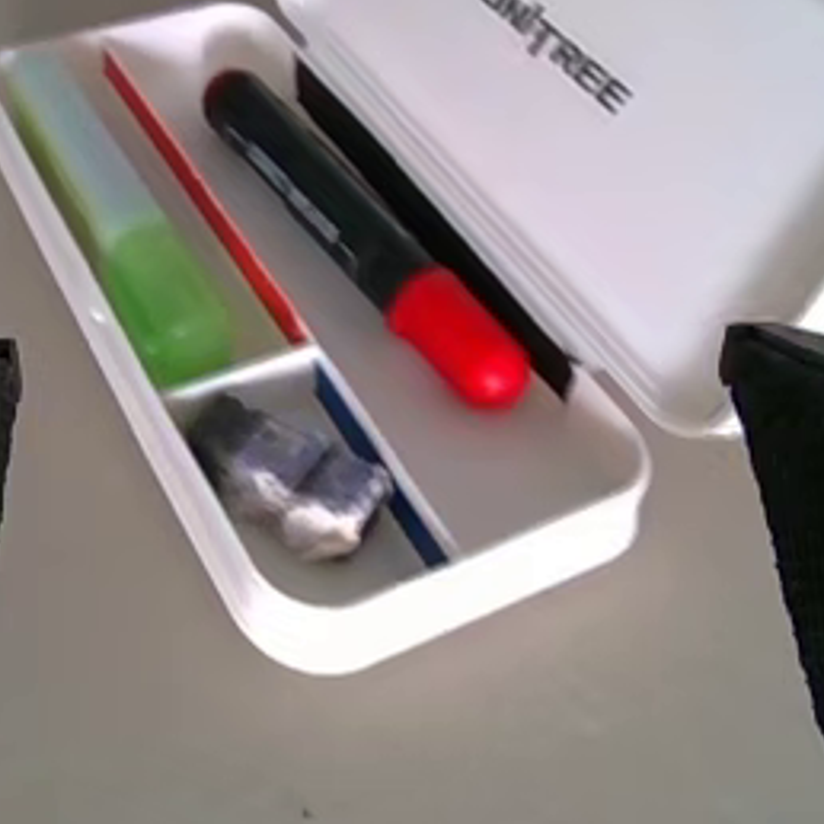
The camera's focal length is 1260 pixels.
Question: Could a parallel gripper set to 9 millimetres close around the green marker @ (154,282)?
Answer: No.

